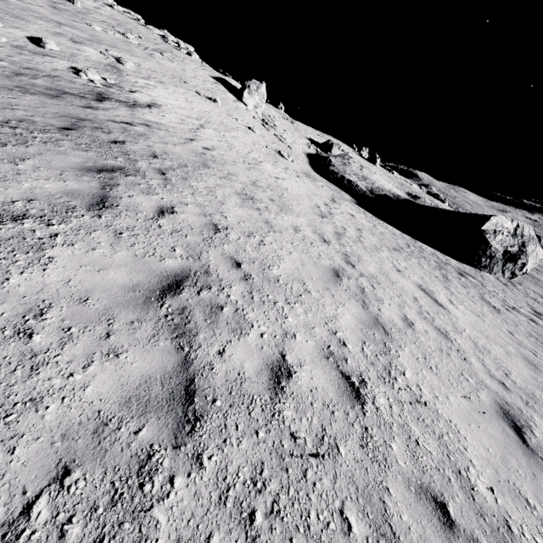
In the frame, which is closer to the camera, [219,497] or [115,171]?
[219,497]

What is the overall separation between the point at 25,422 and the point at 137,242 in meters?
2.89

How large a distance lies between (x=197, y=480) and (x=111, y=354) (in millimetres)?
1442

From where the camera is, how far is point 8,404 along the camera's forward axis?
6.92ft

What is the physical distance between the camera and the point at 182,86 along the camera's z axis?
23.5 m

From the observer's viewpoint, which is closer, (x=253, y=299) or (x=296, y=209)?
(x=253, y=299)

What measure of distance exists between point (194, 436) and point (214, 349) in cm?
101

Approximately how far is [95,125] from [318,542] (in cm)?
1102

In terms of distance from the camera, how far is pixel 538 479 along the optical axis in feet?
11.7

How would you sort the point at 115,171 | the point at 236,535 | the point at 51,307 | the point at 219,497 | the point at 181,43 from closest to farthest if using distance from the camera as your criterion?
1. the point at 236,535
2. the point at 219,497
3. the point at 51,307
4. the point at 115,171
5. the point at 181,43

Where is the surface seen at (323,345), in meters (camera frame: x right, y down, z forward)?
(0.79, 1.12, 4.10)

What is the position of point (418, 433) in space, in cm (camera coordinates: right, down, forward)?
(186, 204, 343)

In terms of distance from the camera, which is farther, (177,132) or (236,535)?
(177,132)

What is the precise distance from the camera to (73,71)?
45.6ft

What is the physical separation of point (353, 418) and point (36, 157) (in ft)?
23.8

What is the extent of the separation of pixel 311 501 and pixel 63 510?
1852 mm

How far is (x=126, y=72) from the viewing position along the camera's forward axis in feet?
60.4

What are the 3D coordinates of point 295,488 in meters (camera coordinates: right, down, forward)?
(0.21, 1.90, 2.38)

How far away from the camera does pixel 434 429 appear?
11.8 feet

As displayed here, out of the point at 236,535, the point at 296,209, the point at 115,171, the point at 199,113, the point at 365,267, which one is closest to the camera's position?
the point at 236,535

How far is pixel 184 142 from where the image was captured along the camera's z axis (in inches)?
466

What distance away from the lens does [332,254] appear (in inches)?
312

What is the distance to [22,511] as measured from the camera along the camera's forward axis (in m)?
1.71
